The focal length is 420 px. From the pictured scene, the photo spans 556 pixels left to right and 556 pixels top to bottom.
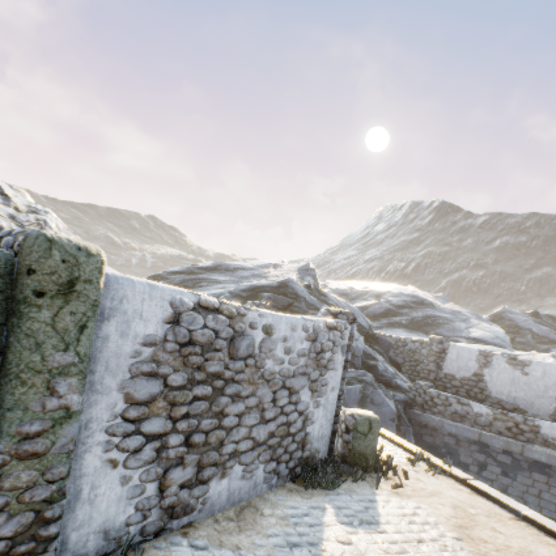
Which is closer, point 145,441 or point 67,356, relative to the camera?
point 67,356

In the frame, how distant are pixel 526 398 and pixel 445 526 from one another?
1102 centimetres

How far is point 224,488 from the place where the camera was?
5681mm

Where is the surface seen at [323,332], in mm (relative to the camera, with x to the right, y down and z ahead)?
(850, 1052, 7575)

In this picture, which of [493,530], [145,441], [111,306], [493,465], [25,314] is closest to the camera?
[25,314]

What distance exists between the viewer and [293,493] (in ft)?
21.8

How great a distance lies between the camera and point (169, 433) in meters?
4.82

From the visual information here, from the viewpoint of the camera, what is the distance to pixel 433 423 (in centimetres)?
1603

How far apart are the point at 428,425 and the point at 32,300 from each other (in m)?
16.4

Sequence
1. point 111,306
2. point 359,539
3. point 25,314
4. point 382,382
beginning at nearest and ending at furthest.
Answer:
point 25,314 < point 111,306 < point 359,539 < point 382,382

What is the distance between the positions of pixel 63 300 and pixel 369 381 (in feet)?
46.8

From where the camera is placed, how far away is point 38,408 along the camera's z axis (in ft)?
11.4

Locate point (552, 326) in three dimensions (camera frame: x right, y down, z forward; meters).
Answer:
(23.57, 4.34, 35.00)

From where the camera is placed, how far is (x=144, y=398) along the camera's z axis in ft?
14.8

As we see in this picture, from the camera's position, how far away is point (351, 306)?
2062 centimetres

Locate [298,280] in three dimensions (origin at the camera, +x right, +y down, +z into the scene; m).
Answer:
(1.28, 0.32, 24.84)

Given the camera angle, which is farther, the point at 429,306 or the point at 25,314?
the point at 429,306

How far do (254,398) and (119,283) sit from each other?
2.85 metres

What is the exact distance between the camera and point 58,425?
3611mm

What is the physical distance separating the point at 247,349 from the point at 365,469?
4.34 meters

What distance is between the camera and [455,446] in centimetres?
1535

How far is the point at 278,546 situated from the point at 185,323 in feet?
10.1

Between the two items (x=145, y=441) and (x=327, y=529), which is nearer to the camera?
(x=145, y=441)
